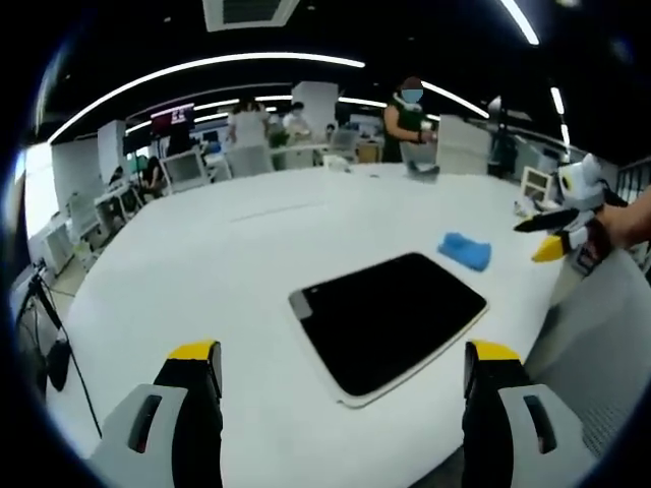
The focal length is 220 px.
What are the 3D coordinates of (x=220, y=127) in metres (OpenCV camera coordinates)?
(-3.015, -3.111, 4.337)

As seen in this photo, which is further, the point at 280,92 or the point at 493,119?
the point at 280,92

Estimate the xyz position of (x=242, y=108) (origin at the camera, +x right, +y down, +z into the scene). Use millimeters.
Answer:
(-1051, -1556, 1864)

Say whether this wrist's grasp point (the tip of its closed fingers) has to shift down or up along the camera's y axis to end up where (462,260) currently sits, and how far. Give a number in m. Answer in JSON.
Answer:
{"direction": "up", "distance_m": 0.029}

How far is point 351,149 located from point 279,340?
3.291m

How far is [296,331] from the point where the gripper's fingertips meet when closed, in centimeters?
11.2

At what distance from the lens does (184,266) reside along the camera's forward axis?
0.320 metres

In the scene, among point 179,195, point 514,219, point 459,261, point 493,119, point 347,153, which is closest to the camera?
point 459,261

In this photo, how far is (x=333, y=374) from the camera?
172mm

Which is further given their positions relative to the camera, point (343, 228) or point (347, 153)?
point (347, 153)

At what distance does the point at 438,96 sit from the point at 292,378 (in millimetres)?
6325

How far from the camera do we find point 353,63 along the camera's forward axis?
3078mm

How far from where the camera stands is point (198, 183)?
5.680 ft

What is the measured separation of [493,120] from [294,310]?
8.030 ft

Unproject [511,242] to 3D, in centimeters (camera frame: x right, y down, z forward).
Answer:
(42.8, -1.4, 40.4)

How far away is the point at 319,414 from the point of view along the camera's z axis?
140mm

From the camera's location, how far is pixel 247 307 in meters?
0.249

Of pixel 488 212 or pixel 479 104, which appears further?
pixel 479 104

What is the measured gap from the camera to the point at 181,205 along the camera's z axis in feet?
2.134

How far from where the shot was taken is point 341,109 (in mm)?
3521

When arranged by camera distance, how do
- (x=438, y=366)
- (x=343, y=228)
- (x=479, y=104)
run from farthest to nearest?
(x=479, y=104) → (x=343, y=228) → (x=438, y=366)

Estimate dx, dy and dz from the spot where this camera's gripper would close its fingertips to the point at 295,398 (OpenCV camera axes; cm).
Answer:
(-3.4, 8.0, 2.9)

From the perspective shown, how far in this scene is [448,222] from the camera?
492 mm

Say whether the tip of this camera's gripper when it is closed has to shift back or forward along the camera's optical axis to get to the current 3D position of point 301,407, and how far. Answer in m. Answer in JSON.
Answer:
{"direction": "forward", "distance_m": 0.021}

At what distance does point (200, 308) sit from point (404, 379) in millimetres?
257

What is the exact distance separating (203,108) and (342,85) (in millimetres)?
3666

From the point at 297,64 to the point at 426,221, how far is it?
5.099 metres
